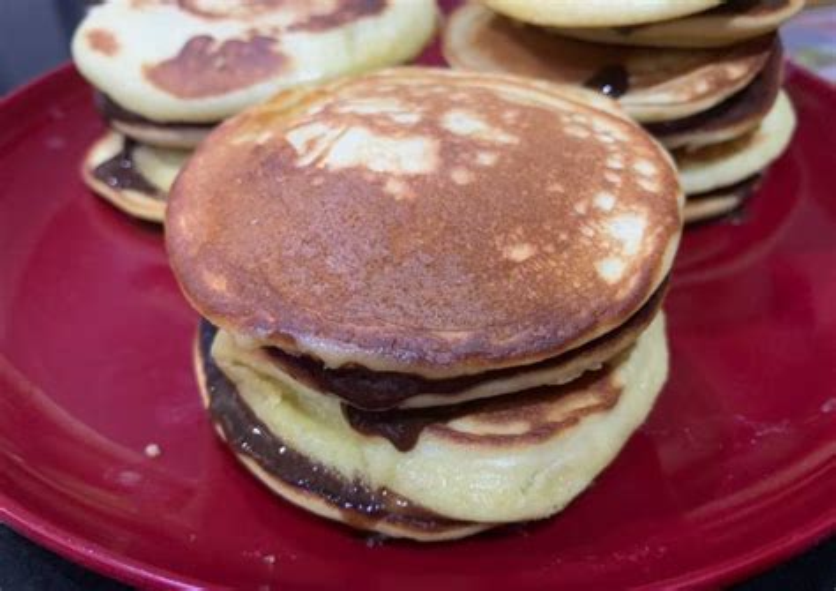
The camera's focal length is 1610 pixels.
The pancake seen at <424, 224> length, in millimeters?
98 mm
